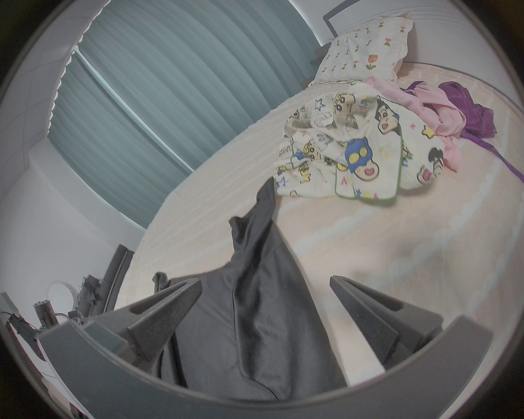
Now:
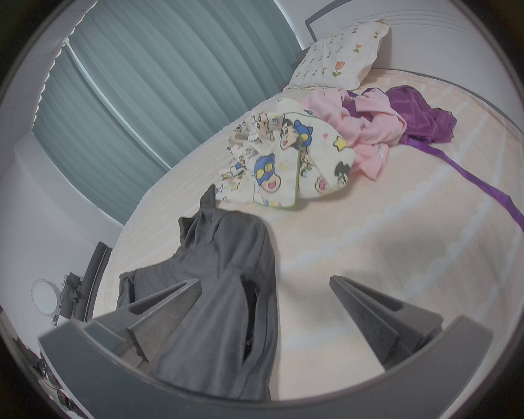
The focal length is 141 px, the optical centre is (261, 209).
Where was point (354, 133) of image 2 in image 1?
[434, 123]
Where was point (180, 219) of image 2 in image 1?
[232, 219]
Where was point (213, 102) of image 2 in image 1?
[235, 102]
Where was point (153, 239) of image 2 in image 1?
[187, 243]
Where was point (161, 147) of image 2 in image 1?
[183, 149]
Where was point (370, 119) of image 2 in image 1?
[436, 112]
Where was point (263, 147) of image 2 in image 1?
[338, 134]
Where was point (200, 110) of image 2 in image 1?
[222, 111]
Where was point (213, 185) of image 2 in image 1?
[272, 178]
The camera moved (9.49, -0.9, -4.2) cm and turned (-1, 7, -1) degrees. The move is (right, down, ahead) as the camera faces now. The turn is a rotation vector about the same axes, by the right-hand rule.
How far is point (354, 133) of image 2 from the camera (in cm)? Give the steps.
Match in image 1: (434, 123)
Lens distortion: too large to triangulate
Depth ≈ 16.0 cm
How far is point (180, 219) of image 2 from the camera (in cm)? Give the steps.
Match in image 1: (232, 219)
Lens distortion: too large to triangulate
Depth ≈ 28.5 cm
